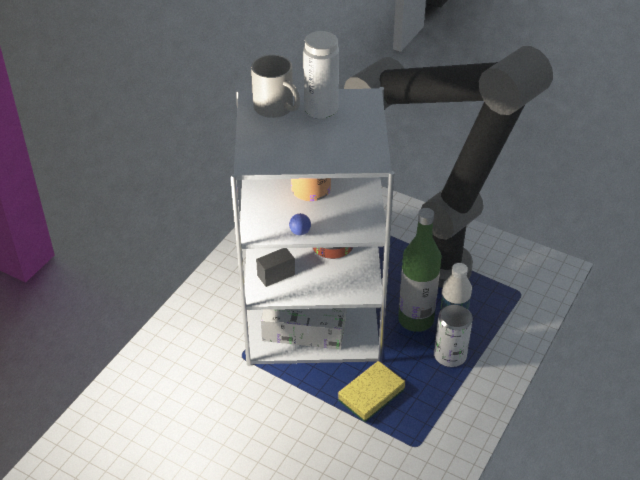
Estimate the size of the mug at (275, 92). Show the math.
Real span ~ 11.1 cm
Opposite edges: (273, 55), (277, 116)
Span in the image = sqrt((277 - 273)**2 + (116 - 55)**2) = 61 px
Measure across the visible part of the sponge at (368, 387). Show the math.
Real span ~ 7.8 cm
Opposite edges: (359, 376), (383, 405)
Span in the image = sqrt((383 - 359)**2 + (405 - 376)**2) = 38 px
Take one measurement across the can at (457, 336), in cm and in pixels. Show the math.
Real span ~ 6.4 cm
Opposite edges: (437, 333), (469, 338)
Span in the image = sqrt((469 - 437)**2 + (338 - 333)**2) = 32 px
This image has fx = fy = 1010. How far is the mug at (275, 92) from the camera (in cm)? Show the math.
Depth = focal length * real span / span in the image = 1010 * 11.1 / 61 = 183.8 cm
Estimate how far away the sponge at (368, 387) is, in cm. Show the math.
Depth = focal length * real span / span in the image = 1010 * 7.8 / 38 = 207.3 cm
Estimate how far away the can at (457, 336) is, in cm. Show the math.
Depth = focal length * real span / span in the image = 1010 * 6.4 / 32 = 202.0 cm
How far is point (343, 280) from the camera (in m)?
1.979
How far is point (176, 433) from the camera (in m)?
1.932
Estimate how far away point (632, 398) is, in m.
3.071
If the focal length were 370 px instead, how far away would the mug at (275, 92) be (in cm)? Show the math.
Depth = focal length * real span / span in the image = 370 * 11.1 / 61 = 67.3 cm
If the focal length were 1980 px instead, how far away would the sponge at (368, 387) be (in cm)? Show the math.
Depth = focal length * real span / span in the image = 1980 * 7.8 / 38 = 406.4 cm
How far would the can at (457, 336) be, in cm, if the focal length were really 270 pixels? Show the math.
Depth = focal length * real span / span in the image = 270 * 6.4 / 32 = 54.0 cm
